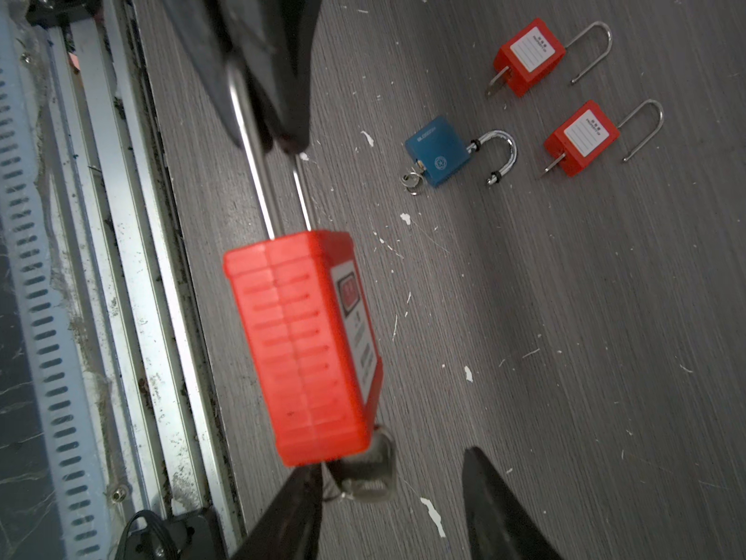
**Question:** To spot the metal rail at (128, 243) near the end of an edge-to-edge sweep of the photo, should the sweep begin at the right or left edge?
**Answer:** right

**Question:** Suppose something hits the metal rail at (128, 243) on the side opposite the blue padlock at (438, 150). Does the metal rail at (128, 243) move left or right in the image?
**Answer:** right

